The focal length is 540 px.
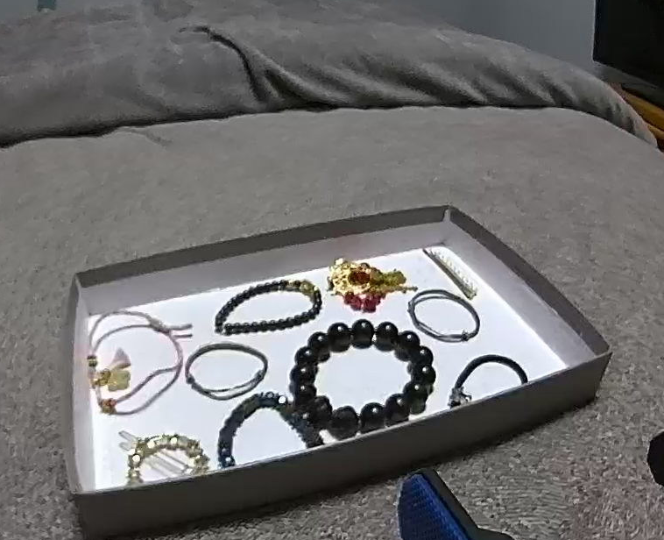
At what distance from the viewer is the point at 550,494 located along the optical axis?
0.23m

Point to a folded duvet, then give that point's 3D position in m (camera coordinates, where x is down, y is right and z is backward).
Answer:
(101,77), at (-0.291, -0.319, -0.703)

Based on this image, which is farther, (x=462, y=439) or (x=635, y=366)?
(x=635, y=366)

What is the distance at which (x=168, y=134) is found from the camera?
0.68 metres

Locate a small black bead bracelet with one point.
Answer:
(269, 308)

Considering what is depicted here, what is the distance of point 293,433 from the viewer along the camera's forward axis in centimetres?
26.7

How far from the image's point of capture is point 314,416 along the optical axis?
0.27 m

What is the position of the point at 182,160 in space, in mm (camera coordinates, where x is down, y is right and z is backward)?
(-129, -168, -600)

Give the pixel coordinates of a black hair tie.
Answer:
(490, 378)

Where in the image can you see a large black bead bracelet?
[363,378]

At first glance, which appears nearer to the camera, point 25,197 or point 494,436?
point 494,436

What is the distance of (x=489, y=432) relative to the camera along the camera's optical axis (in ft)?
0.86

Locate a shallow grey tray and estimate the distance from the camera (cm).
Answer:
(522,273), 36.3 cm

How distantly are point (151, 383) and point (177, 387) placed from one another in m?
0.01

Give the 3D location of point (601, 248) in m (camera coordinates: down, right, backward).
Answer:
(-0.026, 0.254, -0.459)

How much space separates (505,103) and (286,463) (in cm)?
81.7

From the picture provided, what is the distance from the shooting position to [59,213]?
481 millimetres

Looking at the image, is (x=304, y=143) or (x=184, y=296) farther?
(x=304, y=143)

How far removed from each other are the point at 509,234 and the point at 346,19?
78.9 cm

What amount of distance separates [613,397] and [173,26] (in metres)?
0.94

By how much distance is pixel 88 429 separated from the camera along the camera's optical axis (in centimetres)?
25.1

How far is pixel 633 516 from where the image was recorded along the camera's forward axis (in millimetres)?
220

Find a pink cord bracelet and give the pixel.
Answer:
(131,362)
